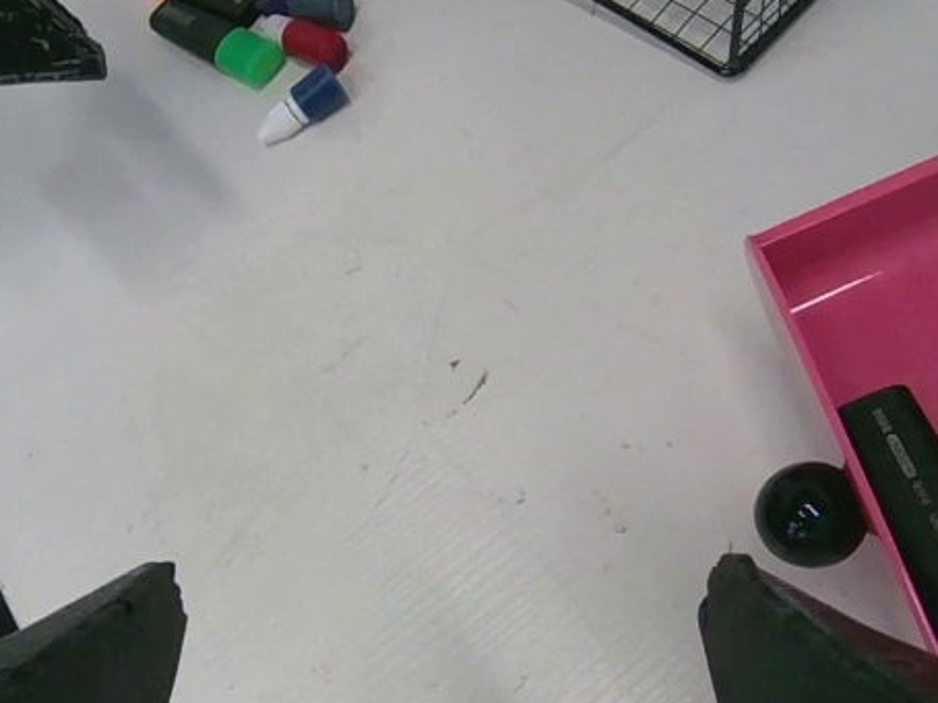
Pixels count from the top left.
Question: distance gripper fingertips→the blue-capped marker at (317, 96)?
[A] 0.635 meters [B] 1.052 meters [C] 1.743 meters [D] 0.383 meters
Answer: D

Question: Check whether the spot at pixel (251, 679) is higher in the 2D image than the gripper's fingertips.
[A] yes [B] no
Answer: B

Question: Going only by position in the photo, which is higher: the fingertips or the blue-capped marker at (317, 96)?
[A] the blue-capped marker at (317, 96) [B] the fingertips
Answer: A

